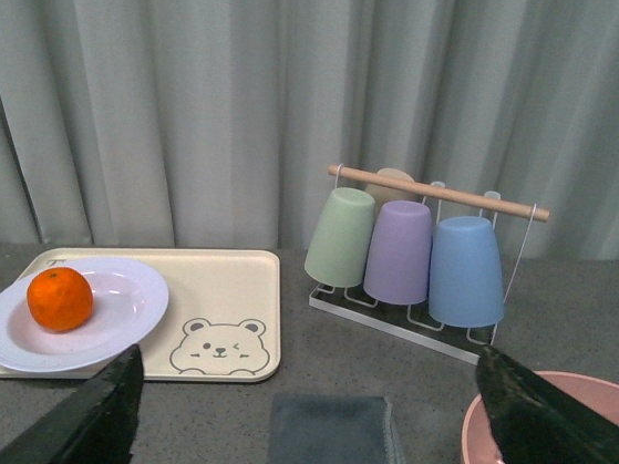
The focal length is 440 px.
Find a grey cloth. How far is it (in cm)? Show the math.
Location: (336, 455)
Opposite edges: (269, 454), (403, 456)
Apparent size = sqrt((403 - 269)^2 + (456 - 454)^2) = 134 px
Actual size: about 12.2 cm
Depth = focal length * actual size / apparent size = 440 * 12.2 / 134 = 40.1 cm
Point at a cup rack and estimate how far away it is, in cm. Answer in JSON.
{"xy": [393, 329], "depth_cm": 55.6}
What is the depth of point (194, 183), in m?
0.697
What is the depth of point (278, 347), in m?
0.522
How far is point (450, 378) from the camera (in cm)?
49.5
